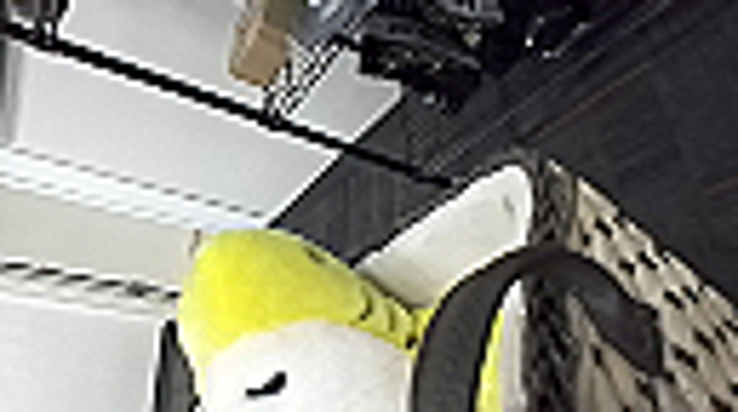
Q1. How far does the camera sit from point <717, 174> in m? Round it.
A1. 0.8

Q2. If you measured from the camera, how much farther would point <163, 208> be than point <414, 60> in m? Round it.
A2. 0.9

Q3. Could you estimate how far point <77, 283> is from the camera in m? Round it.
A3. 2.7

